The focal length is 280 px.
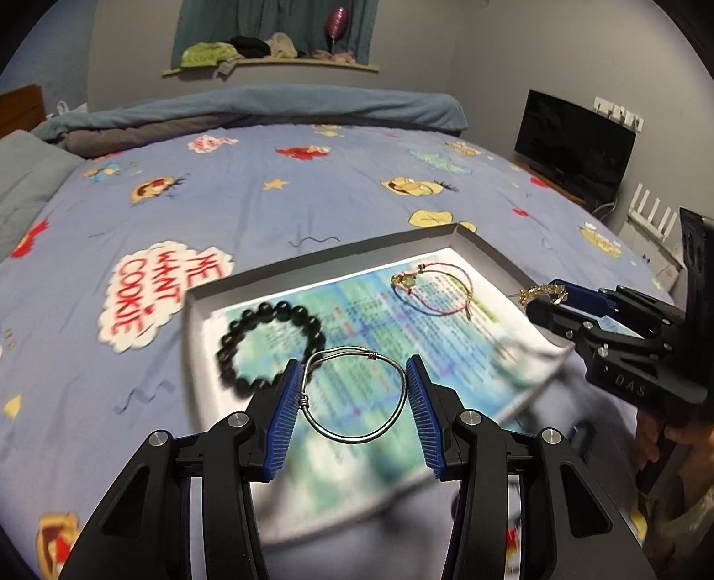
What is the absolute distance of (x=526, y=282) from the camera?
24.6 cm

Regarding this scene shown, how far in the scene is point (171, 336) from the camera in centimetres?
19.3

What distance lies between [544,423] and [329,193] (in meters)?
0.409

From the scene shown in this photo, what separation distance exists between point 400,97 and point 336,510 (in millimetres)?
1244

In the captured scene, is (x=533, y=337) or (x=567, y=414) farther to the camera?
(x=533, y=337)

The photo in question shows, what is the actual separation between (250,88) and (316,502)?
1.110 m

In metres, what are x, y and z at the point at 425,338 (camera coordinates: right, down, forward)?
(0.057, 0.040, 0.225)

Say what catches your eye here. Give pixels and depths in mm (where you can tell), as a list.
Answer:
- black bead bracelet [237, 355]
- silver wire bangle [392, 419]
- pink cord bracelet [447, 287]
- dark screen [573, 150]: 1017 mm
- grey tray [310, 261]: 244 mm
- rolled blanket [264, 108]: 797 mm

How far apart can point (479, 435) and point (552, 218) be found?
0.605m

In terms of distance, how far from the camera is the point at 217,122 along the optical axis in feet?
2.437

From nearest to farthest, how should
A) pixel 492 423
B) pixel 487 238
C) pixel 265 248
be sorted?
pixel 492 423
pixel 265 248
pixel 487 238

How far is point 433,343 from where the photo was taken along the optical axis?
22.3 centimetres

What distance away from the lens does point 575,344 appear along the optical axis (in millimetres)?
131

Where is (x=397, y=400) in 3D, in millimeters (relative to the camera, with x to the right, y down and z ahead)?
(28, 76, 183)

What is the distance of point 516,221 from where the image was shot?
17.08 inches

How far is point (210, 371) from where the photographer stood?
0.180m

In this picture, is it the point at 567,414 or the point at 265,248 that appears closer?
the point at 567,414

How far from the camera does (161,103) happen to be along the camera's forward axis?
2.124 feet
